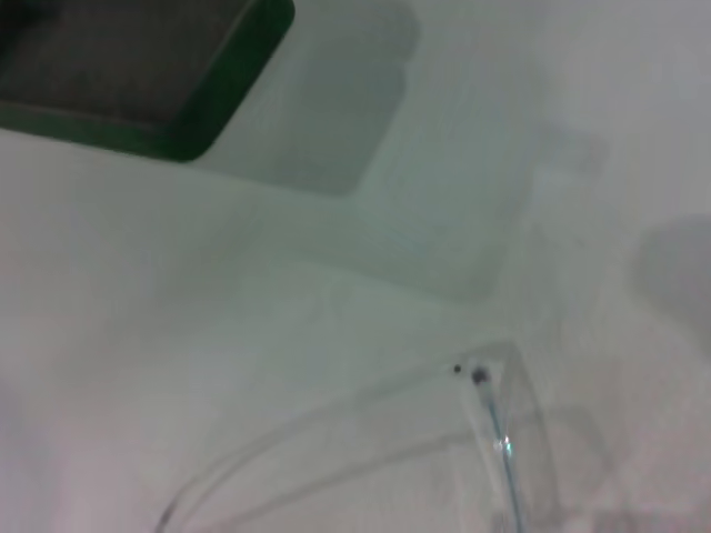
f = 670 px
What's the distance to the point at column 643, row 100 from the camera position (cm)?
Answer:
Estimated at 26.5 centimeters.
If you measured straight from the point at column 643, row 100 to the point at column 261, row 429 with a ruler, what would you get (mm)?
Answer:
It's about 197 millimeters.
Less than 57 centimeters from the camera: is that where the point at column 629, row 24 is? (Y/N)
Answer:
Y
